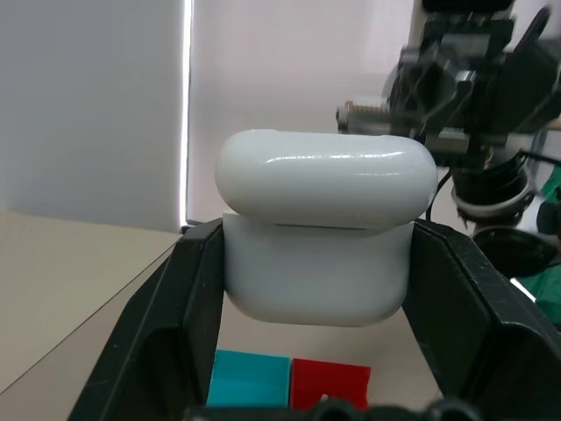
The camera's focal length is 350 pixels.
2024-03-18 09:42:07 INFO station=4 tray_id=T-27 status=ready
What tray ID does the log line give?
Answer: The log line gives the tray ID as T-27.
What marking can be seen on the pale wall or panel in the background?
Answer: A bright, thin vertical line of light runs down it.
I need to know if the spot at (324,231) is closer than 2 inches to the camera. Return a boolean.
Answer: false
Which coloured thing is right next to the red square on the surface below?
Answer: A turquoise square is right next to the red one, on its left.
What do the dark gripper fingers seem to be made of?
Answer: Black plastic or rubber
